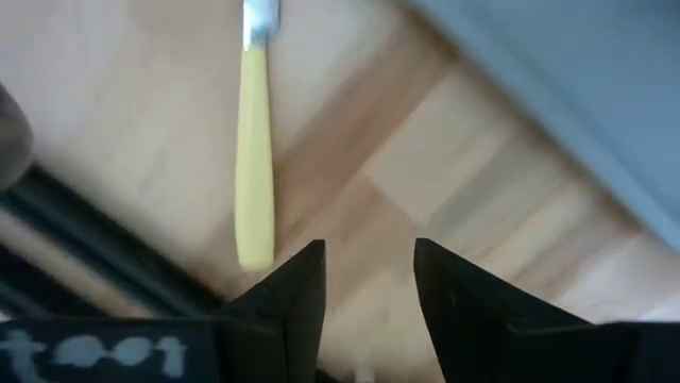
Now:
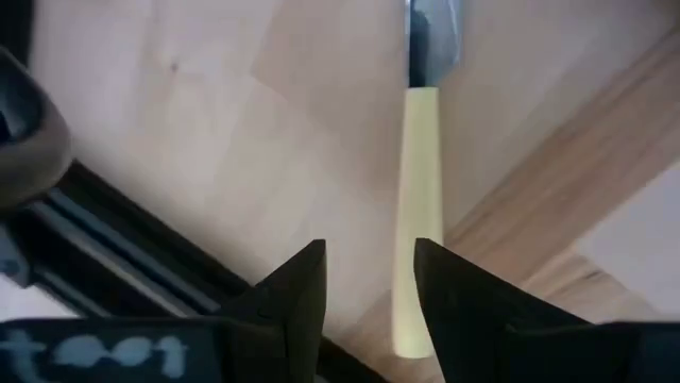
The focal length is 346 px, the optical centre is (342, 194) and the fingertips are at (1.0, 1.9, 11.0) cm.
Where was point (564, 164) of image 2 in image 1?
[352, 106]
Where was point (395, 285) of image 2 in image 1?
[237, 210]
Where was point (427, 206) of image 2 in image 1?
[261, 145]
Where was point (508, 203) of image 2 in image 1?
[317, 136]
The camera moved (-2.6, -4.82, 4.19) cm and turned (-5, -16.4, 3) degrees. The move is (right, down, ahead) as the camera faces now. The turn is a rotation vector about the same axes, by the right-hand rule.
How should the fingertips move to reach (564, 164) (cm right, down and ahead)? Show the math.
Match in image 1: (352, 106)
Lens distortion: small
Without the rotation = (352, 106) rotated by (5, 16.4, -3) degrees = (451, 64)
Parallax in x = 451 − 564 = -113 px
Pixels from centre = 451 − 342 = 109 px
Depth = (focal length × move right − pixels from centre × move ahead) ÷ parallax = (346 × (-2.6) − 109 × 4.19) ÷ (-113) = (-899.6 − 456.71) ÷ (-113) = -1356.31 ÷ (-113) = 12.0 cm
Right of the camera = (x − centre x) × depth ÷ focal length = (564 − 342) × 12.0 ÷ 346 = 7.7 cm
Down from the camera = (y − centre y) × depth ÷ focal length = (164 − 194) × 12.0 ÷ 346 = -1.0 cm
From the fingertips = (right, down, depth) − fingertips = (7.7, -1.0, 12.0) − (1.0, 1.9, 11.0) = (6.7, -2.9, 1.0) cm
Would closing now pinch that exact spot? no
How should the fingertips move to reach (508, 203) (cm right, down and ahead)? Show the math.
Match in image 1: (317, 136)
Lens distortion: small
Without the rotation = (317, 136) rotated by (5, 16.4, -3) degrees = (414, 102)
Parallax in y = 102 − 203 = -101 px
Pixels from centre = 102 − 194 = -92 px
Depth = (focal length × move down − pixels from centre × move ahead) ÷ parallax = (346 × (-4.82) − (-92) × 4.19) ÷ (-101) = (-1667.72 − (-385.48)) ÷ (-101) = -1282.24 ÷ (-101) = 12.7 cm
Right of the camera = (x − centre x) × depth ÷ focal length = (508 − 342) × 12.7 ÷ 346 = 6.1 cm
Down from the camera = (y − centre y) × depth ÷ focal length = (203 − 194) × 12.7 ÷ 346 = 0.3 cm
From the fingertips = (right, down, depth) − fingertips = (6.1, 0.3, 12.7) − (1.0, 1.9, 11.0) = (5.1, -1.6, 1.7) cm
Would closing now pinch that exact spot? no
